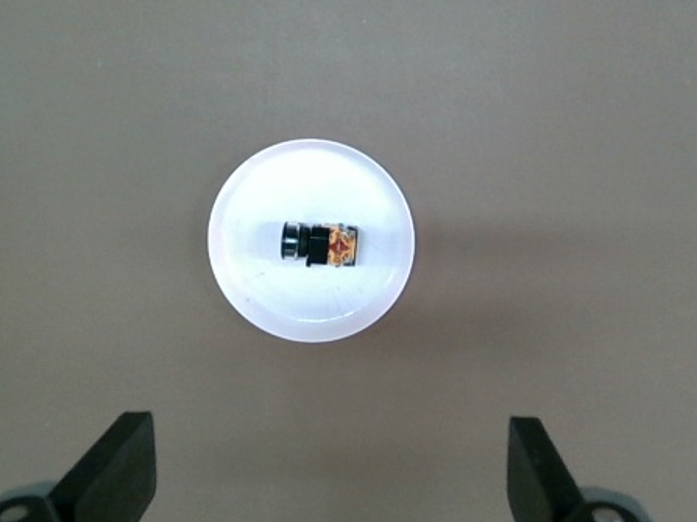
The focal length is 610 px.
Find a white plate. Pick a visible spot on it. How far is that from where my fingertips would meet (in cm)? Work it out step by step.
Where the fingertips would meet: at (336, 432), depth ≈ 16.4 cm
White plate: at (301, 179), depth ≈ 54.7 cm
Ahead = object depth − fingertip depth = 54.7 − 16.4 = 38.3 cm
Right of the fingertips ≈ -5.7 cm
Down from the fingertips ≈ -8.9 cm
Straight-line distance = √(ahead² + right² + down²) = √(38.3² + (-5.7)² + (-8.9)²) = 39.7 cm
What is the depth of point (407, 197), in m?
0.552
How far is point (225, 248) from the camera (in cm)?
55.3
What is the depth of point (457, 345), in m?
0.570
